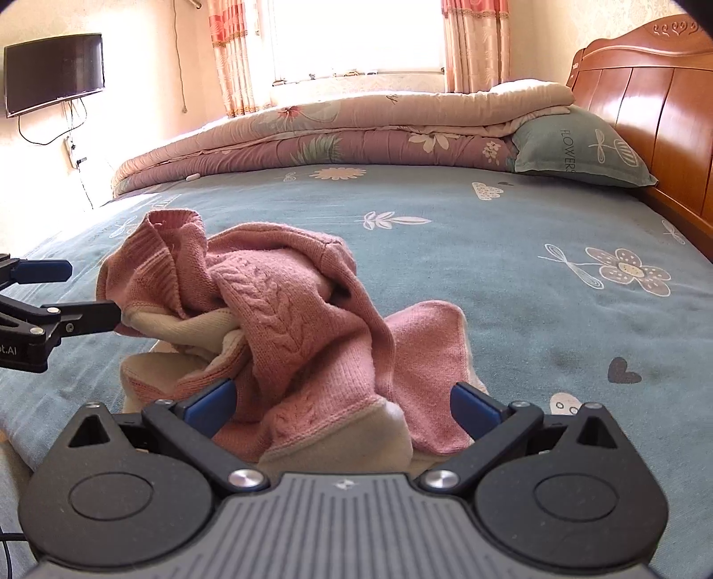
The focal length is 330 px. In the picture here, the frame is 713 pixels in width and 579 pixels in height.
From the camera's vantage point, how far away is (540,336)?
0.28m

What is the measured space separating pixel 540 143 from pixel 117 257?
2.975ft

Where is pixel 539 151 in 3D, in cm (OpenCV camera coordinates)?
(49.7, -39.4, 67.3)

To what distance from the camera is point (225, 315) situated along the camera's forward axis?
0.559ft

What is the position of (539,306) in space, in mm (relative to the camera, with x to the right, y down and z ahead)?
(211, 1, 316)

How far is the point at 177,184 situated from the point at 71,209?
1036mm

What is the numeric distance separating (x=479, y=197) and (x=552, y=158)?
297 millimetres

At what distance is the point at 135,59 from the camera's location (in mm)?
1503

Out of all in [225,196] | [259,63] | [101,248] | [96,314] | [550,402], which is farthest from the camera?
[259,63]

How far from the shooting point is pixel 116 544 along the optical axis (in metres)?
0.03

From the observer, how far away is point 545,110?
2.346 feet

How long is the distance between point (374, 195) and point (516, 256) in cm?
34.4

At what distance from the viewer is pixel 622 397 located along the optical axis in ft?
0.66

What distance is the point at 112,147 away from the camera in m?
1.57

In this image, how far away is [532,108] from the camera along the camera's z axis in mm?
729

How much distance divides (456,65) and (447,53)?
0.12m

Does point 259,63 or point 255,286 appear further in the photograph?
point 259,63

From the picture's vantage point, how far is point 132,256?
183 millimetres

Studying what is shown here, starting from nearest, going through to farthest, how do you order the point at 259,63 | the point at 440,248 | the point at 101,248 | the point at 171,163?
1. the point at 440,248
2. the point at 101,248
3. the point at 171,163
4. the point at 259,63

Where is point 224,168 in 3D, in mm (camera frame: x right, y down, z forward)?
(-426, -488, 1049)

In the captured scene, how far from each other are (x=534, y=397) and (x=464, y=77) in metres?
2.42

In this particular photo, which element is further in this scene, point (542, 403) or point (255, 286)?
point (542, 403)

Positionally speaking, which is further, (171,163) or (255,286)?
(171,163)
